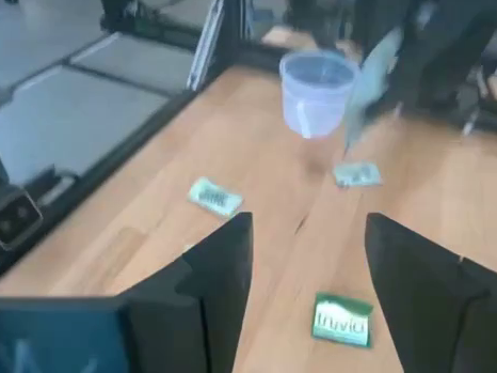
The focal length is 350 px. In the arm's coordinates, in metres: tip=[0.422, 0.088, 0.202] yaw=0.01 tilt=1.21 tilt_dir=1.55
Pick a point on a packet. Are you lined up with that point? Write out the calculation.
Packet: pixel (342, 320)
Going straight down, the gripper lands: below the image
Offset right in the image ≈ 0.064 m
Offset up in the image ≈ 0.076 m
Image right, in the arm's axes = (cos(yaw), sin(yaw)) = (cos(0.01), sin(0.01)) = (1.000, 0.010)
Image up, in the arm's axes = (-sin(yaw), cos(yaw)) = (-0.010, 1.000)
Move = offset right × image right + offset up × image up = 0.064 × (1.000, 0.010) + 0.076 × (-0.010, 1.000) = (0.063, 0.077) m
Goal = tip + move = (0.422, 0.088) + (0.063, 0.077) = (0.485, 0.165) m
Distance to move = √(0.063² + 0.077²) = 0.099 m
Lined up (within 0.02 m)? 0.099 ≥ 0.02, so no
